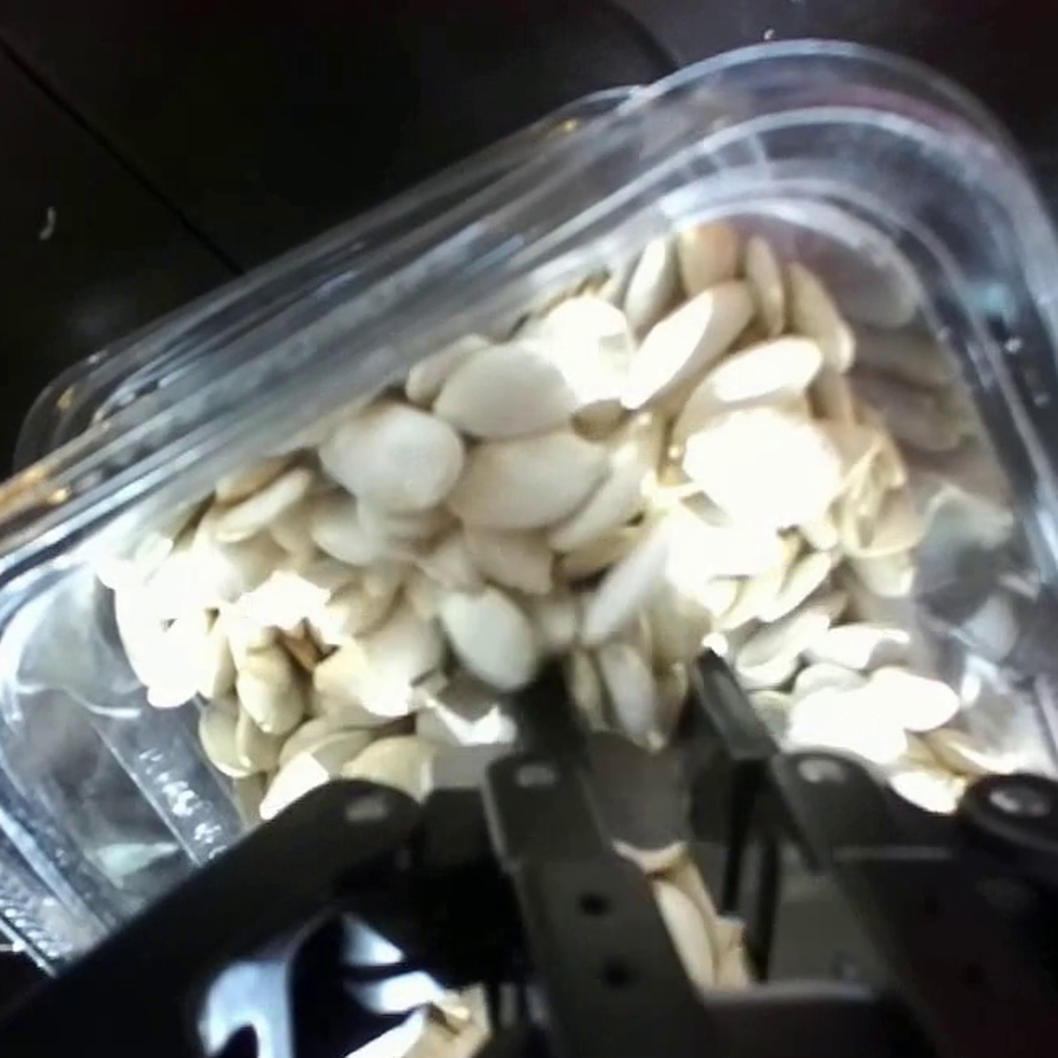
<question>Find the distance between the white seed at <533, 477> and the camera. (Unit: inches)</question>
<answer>~5.4 inches</answer>
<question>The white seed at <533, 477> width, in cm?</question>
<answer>~1.1 centimeters</answer>
